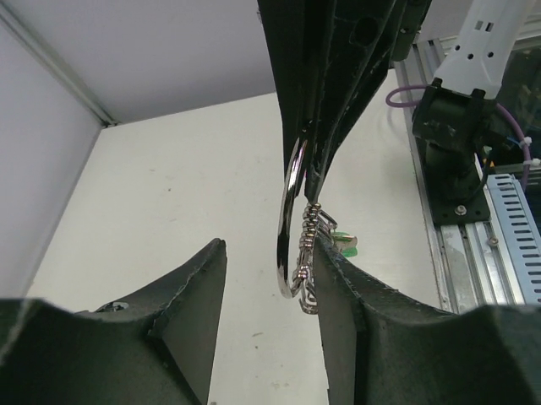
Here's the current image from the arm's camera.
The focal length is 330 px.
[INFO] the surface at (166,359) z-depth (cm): 6.8
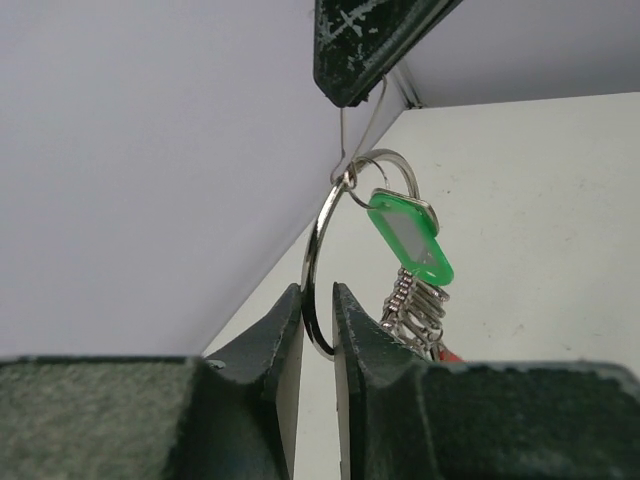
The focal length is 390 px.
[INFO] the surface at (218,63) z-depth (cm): 66.7
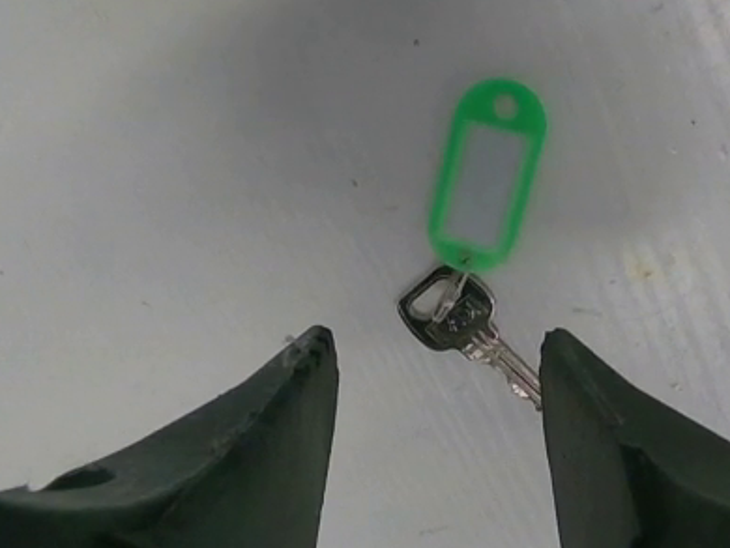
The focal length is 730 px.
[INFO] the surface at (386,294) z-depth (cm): 19.7
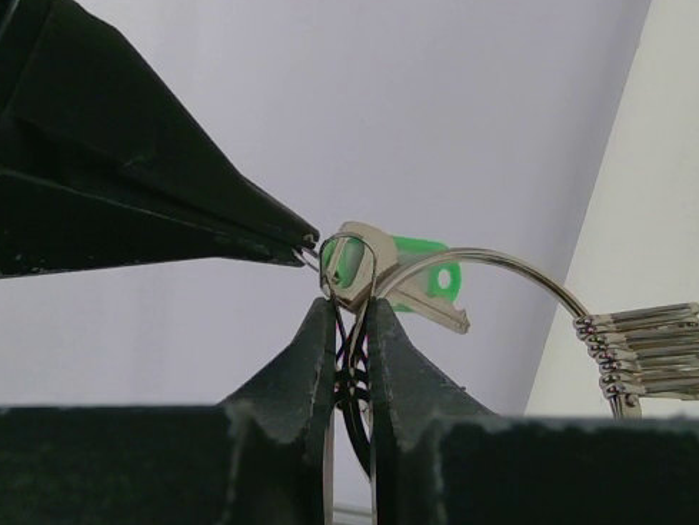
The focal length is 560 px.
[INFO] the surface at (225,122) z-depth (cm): 70.4
